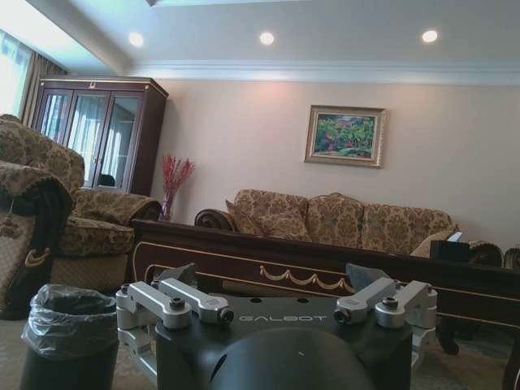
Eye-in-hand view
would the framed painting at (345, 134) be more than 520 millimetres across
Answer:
Yes.
